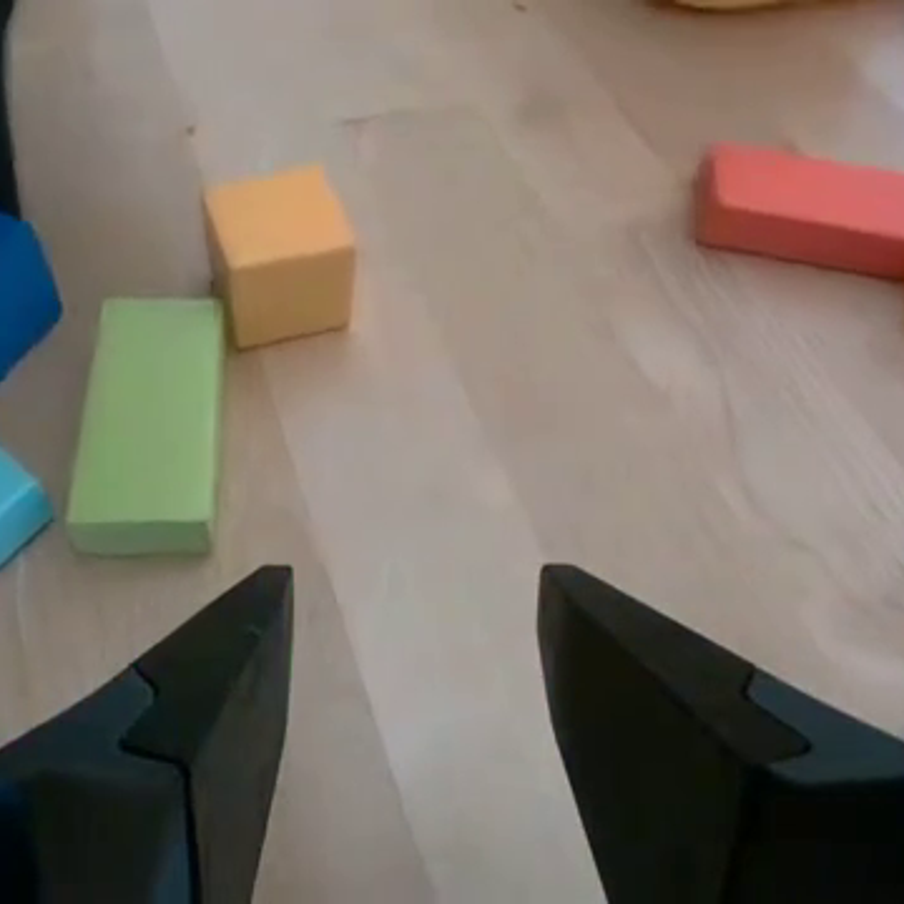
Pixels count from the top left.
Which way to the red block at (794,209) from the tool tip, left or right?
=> Easy: right.
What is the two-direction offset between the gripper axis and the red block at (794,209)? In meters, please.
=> Move the gripper 0.114m right and 0.041m up.
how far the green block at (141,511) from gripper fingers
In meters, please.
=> About 0.075m from the green block at (141,511).
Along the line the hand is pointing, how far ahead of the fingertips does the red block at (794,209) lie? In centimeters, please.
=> 13.6cm in the pointing direction.
